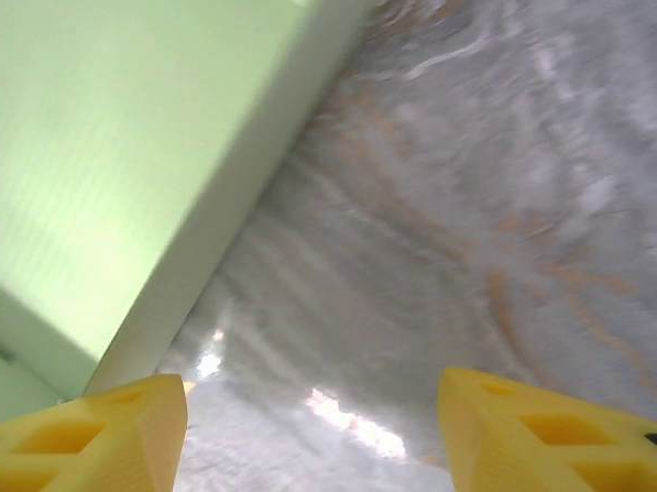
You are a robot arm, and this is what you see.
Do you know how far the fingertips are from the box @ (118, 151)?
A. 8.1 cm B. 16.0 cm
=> A
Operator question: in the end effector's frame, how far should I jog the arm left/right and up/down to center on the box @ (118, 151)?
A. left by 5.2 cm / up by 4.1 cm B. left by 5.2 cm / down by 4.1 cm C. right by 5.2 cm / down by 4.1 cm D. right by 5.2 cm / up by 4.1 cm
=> A
